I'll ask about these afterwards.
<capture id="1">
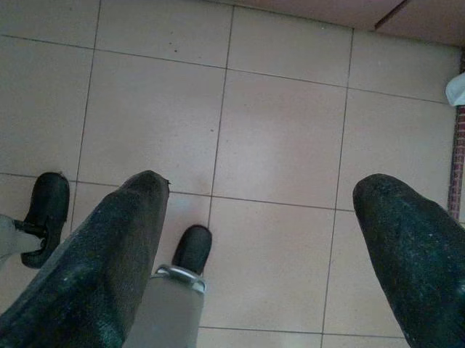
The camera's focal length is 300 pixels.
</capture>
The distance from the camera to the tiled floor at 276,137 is 27.0 inches.
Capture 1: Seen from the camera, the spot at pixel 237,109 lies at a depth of 26.7 inches.
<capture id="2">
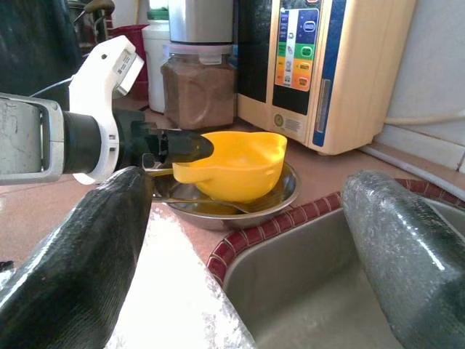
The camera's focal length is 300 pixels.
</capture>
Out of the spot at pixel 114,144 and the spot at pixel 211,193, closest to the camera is the spot at pixel 114,144.
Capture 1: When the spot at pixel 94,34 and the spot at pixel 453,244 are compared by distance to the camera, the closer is the spot at pixel 453,244.
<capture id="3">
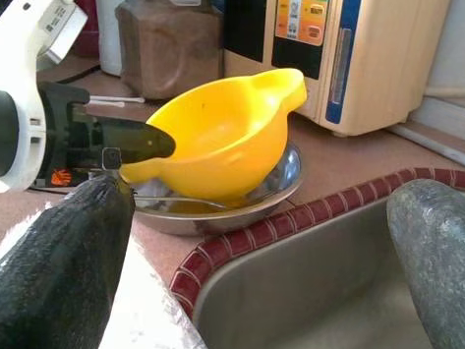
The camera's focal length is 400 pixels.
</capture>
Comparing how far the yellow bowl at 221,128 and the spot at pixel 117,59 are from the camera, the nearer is the yellow bowl at 221,128.
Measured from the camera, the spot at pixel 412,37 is 15.2 inches away.
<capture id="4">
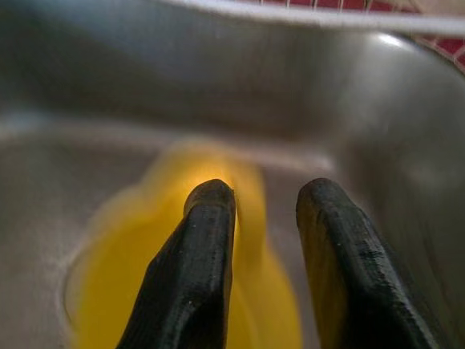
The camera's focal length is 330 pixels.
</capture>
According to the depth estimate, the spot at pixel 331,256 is 2.6 inches from the camera.
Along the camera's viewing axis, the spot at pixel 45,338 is 8.1 inches out.
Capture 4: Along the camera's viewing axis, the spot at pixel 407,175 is 9.0 inches out.
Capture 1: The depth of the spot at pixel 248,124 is 26.7 inches.
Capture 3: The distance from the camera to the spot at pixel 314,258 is 13.0 inches.
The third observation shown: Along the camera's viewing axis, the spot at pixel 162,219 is 10.2 inches out.
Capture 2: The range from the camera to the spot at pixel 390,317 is 2.8 inches.
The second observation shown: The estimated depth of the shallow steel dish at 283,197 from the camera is 12.1 inches.
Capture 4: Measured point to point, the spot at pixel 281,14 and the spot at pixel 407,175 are 5.7 inches apart.
